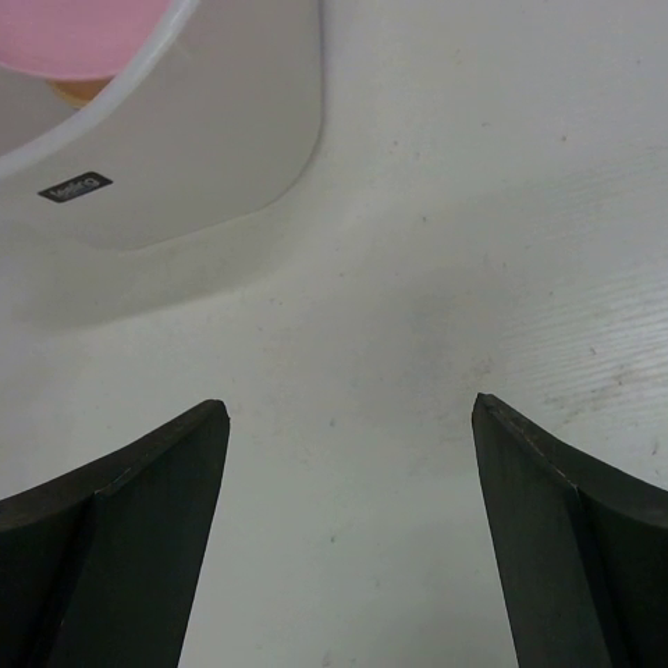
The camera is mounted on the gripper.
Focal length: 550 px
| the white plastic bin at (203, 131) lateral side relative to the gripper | left |
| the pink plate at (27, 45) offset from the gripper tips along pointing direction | 238 mm |
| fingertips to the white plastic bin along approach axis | 187 mm |
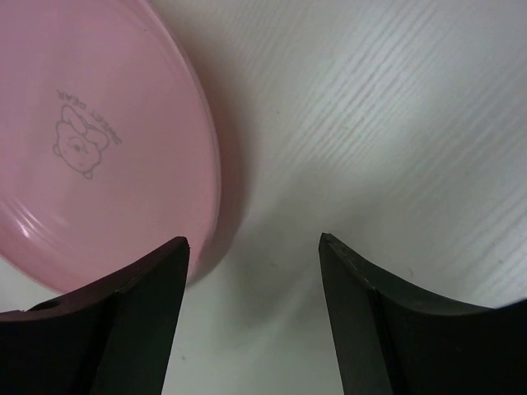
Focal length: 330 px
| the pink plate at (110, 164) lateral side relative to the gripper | left |
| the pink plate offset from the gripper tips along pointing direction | 67 mm |
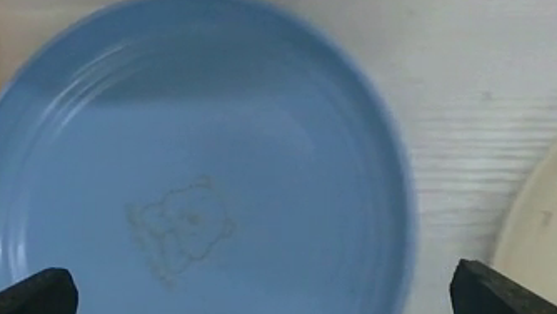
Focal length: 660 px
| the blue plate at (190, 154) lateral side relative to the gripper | left |
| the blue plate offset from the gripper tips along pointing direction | 119 mm |
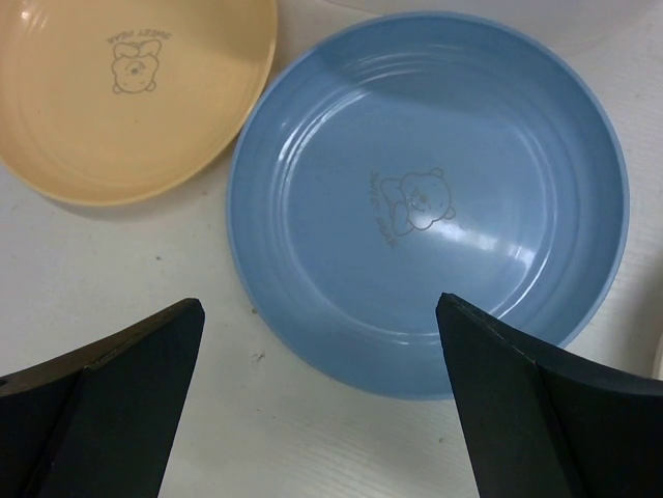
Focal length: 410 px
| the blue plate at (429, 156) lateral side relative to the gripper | right |
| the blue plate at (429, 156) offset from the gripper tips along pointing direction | 108 mm |
